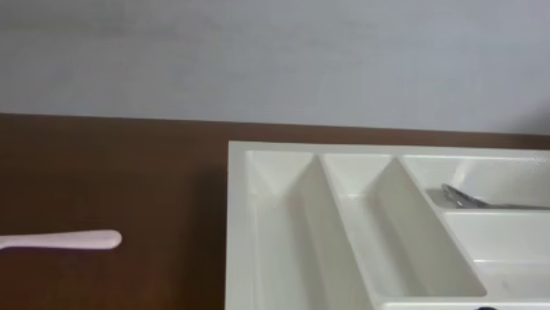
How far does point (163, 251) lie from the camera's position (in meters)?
0.37

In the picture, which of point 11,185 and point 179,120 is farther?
point 179,120

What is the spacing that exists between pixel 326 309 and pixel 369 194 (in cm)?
16.2

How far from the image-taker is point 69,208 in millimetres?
410

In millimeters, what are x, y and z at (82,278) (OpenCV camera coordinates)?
(-150, 96, 331)

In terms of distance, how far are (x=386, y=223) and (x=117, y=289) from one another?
257mm

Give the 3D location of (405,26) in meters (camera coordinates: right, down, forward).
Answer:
(0.171, -0.168, 0.587)

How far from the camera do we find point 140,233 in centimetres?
38.5

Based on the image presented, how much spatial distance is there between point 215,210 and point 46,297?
6.54 inches

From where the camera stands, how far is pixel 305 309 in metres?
0.34

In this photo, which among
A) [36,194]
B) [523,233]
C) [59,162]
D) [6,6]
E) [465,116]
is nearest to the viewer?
[523,233]

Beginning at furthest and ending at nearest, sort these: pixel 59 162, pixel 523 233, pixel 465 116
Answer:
pixel 465 116 > pixel 59 162 > pixel 523 233

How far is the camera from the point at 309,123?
636 millimetres

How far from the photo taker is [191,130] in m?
0.59

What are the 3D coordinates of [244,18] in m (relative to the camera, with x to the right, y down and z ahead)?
(-0.040, -0.174, 0.568)

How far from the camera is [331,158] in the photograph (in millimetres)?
450

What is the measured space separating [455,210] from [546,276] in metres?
0.10

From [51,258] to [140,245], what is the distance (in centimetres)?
7.1

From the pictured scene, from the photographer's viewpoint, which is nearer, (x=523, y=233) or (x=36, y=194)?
(x=523, y=233)

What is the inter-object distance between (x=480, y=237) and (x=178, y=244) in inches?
10.48

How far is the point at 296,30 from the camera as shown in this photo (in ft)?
1.90

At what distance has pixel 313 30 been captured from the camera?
581mm

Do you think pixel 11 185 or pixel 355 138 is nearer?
pixel 11 185
